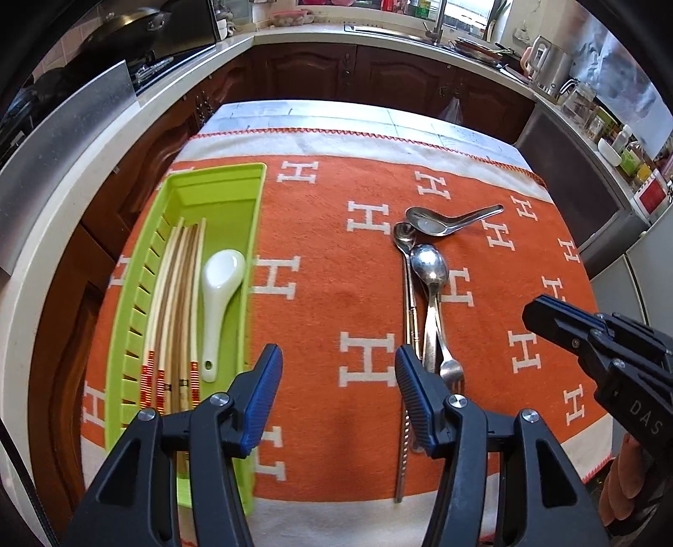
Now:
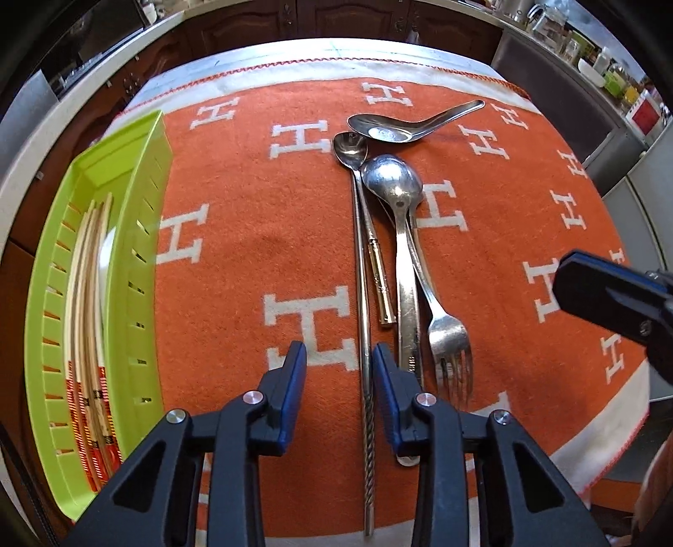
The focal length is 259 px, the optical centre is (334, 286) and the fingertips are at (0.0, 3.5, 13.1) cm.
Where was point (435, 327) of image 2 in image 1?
[444, 365]
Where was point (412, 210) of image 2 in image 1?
[439, 289]
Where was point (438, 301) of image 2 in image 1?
[448, 351]
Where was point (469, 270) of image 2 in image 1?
[470, 333]
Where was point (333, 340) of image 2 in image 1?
[382, 366]
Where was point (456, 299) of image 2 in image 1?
[459, 351]
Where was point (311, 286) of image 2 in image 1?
[372, 331]
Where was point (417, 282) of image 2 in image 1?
[437, 337]
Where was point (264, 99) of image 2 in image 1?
[340, 171]
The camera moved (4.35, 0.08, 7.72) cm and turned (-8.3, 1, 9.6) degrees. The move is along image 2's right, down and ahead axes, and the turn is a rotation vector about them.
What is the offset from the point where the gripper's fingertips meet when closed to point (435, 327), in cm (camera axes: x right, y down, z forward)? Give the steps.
Match in image 1: (444, 365)
Lens distortion: too large to triangulate
Depth ~ 11.6 cm
Right of the camera ~ 4.8 cm
Down from the camera ~ 2.0 cm
From the fingertips = (right, down, depth) - fingertips = (4.8, 2.0, 11.6) - (0.0, 3.5, 13.1) = (4.8, -1.5, -1.5) cm
Between the fingers? no
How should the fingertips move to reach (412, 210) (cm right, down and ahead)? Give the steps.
Match in image 1: (439, 289)
Lens distortion: too large to triangulate
Depth ~ 15.0 cm
Right of the camera ~ 4.8 cm
Down from the camera ~ -4.6 cm
From the fingertips = (right, down, depth) - fingertips = (4.8, -4.6, 15.0) - (0.0, 3.5, 13.1) = (4.8, -8.1, 1.9) cm
Between the fingers? no
